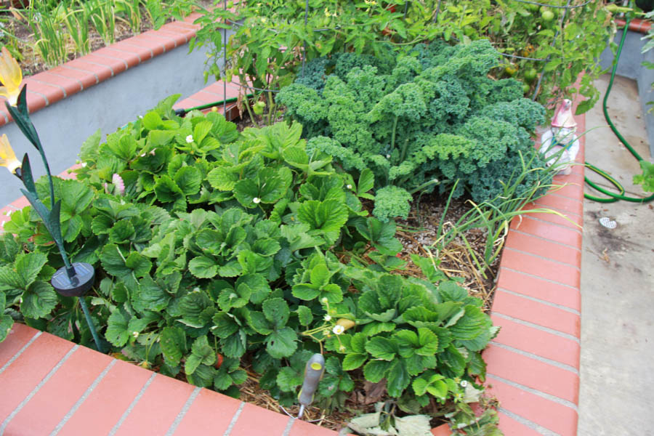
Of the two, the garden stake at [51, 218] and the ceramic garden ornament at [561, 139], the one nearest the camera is the garden stake.
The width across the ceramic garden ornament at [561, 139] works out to 13 centimeters.
